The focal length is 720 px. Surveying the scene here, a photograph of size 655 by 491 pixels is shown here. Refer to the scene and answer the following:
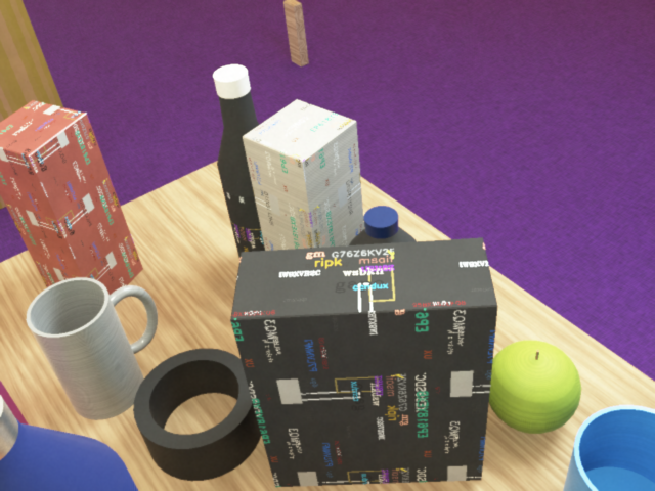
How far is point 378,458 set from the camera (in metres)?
0.556

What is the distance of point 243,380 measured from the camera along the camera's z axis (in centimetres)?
61.2

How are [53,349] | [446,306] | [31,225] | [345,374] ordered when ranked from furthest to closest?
[31,225], [53,349], [345,374], [446,306]

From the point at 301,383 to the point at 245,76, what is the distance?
11.21 inches

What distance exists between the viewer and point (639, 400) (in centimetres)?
61.6

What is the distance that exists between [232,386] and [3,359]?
0.826 ft

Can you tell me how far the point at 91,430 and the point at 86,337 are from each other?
0.110 m

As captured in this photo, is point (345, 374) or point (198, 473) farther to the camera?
point (198, 473)

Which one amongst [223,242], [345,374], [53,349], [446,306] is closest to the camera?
[446,306]

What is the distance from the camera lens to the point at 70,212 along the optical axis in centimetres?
67.9

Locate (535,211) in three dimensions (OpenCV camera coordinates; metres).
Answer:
(0.618, -0.102, 2.133)

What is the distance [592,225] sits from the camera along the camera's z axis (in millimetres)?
2064

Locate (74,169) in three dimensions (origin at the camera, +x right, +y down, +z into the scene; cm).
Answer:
(-23.6, -7.1, 67.0)

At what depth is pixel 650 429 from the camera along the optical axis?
52.5 centimetres

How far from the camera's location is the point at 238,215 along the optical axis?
0.711 metres

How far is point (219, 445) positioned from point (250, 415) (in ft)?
0.114

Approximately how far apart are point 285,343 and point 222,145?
272mm

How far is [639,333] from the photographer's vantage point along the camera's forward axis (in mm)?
1758

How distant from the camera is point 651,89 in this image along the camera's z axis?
2567 mm

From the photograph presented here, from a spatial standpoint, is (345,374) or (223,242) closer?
(345,374)

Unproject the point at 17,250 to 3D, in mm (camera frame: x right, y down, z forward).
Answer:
(-956, 14, 2222)

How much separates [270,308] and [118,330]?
22.3 centimetres
